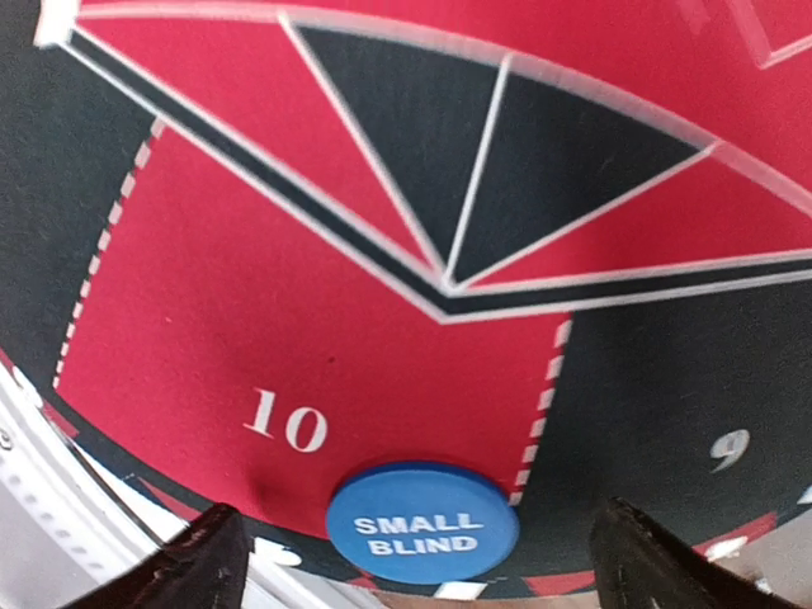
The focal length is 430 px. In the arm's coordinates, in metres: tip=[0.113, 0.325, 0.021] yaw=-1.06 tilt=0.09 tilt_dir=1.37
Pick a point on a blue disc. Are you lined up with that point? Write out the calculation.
Blue disc: pixel (412, 523)
Spot straight below the gripper: (420, 518)
Gap right in the image ≈ -0.002 m
Gap up in the image ≈ -0.002 m
Image right, in the arm's axes = (cos(yaw), sin(yaw)) = (cos(-1.06), sin(-1.06)) = (0.489, -0.872)
Image up, in the arm's axes = (-sin(yaw), cos(yaw)) = (0.872, 0.489)
Move = gap right * image right + gap up * image up = -0.002 * (0.489, -0.872) + (-0.002) * (0.872, 0.489) = (-0.003, 0.001) m
New position = tip + move = (0.113, 0.325) + (-0.003, 0.001) = (0.110, 0.326) m
Length of the move = sqrt((-0.003)^2 + 0.001^2) = 0.003 m
Lined up (within 0.02 m)? 0.003 < 0.02, so yes
